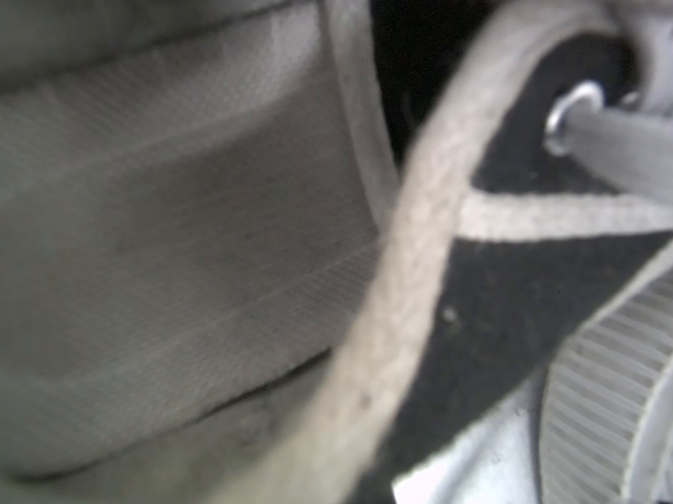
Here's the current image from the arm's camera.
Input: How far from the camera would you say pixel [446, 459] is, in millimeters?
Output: 100 millimeters
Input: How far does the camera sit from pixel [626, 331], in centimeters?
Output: 8.5 centimeters
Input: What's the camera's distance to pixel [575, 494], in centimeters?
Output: 8.6 centimeters
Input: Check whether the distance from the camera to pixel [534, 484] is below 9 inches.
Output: yes
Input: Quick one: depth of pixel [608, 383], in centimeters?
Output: 8.3 centimeters
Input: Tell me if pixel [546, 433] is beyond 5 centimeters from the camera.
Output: yes
